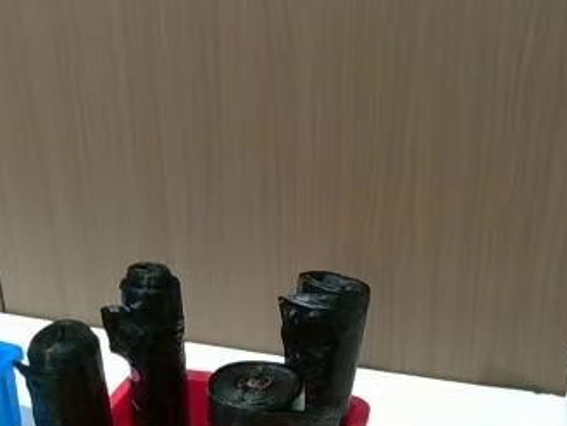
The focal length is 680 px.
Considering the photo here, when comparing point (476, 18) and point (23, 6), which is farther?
point (23, 6)

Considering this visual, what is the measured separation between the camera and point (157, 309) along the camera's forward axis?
0.436 m

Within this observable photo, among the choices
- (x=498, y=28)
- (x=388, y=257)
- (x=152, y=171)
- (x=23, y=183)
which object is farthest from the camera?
(x=23, y=183)

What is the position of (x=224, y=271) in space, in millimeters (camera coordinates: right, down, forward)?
(-57, 57, 657)

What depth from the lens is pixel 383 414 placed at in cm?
57.1

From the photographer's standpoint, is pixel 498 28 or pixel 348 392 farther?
pixel 498 28

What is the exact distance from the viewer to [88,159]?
66.5 cm

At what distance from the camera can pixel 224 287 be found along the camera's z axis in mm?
663

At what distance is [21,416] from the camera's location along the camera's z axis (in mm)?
564

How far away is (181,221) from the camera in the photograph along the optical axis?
0.655 m

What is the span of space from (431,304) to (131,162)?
31.0cm

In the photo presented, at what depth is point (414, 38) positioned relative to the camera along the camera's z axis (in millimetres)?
542

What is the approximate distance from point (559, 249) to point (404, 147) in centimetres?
15.1

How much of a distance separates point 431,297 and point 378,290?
0.157 ft

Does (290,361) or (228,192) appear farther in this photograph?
(228,192)

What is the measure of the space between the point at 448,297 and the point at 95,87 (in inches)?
14.82

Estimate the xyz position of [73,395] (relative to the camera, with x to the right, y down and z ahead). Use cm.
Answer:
(-10.8, 9.4, 34.2)

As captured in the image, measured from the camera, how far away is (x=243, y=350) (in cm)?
67.7

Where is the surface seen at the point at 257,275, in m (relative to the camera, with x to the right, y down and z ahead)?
(-0.025, 0.060, 0.648)

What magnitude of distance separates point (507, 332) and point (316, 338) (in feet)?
0.827

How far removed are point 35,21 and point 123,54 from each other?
0.094m

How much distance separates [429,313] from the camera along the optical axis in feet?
1.990

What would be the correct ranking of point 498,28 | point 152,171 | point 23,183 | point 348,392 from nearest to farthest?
point 348,392, point 498,28, point 152,171, point 23,183
